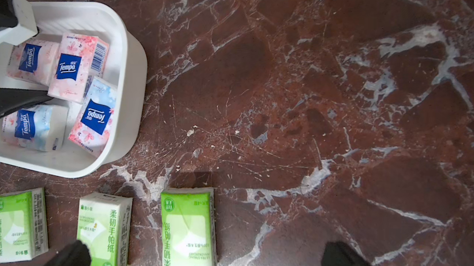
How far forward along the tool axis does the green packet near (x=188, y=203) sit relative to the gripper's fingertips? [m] 0.113m more.
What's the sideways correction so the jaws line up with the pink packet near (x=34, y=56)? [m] Estimate: 0.215m left.
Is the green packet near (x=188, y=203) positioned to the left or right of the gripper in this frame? Should be left.
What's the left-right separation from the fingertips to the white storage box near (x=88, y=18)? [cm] Estimate: 12.7cm left.
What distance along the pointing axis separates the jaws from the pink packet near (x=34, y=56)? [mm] 238mm forward.
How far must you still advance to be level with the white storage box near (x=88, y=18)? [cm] 21.1cm or so.
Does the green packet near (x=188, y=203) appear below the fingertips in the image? No.
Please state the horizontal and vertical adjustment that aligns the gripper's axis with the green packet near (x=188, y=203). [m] Move the gripper 0.018m left and 0.095m down.
